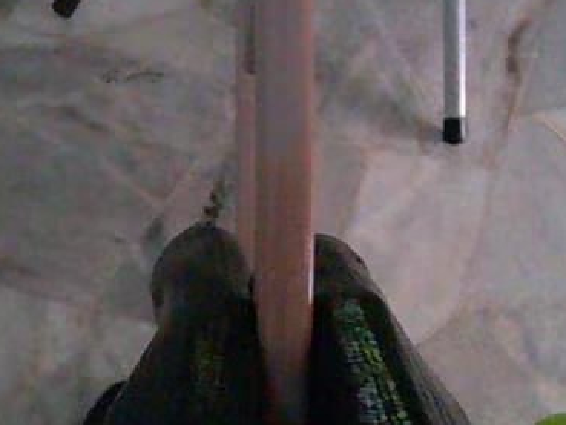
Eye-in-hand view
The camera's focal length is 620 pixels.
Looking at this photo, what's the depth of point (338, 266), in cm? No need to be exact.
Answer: 8 cm.
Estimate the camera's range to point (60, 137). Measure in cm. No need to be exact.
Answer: 70 cm.
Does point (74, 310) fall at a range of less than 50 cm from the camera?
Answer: No.
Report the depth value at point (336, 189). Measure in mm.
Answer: 733 mm.
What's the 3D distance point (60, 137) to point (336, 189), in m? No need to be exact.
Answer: 0.33 m.
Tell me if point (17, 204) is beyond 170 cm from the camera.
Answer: No.
